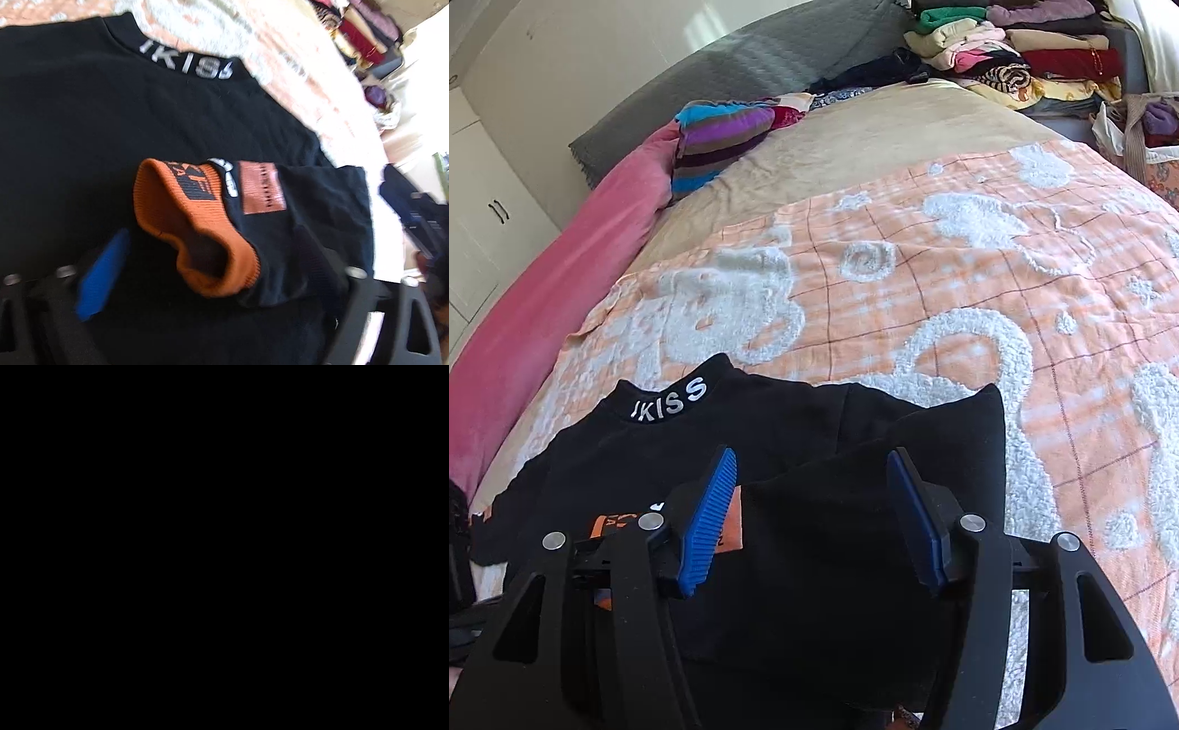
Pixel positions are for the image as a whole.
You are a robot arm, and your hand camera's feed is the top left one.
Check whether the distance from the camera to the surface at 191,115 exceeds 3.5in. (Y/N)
Y
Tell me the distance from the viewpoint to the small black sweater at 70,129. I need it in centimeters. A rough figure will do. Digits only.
11
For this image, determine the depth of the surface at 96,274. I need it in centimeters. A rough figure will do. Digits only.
7
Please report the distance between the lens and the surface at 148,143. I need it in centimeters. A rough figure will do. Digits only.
13
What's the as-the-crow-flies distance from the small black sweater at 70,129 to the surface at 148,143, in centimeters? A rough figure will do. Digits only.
5
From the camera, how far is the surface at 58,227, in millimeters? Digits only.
90
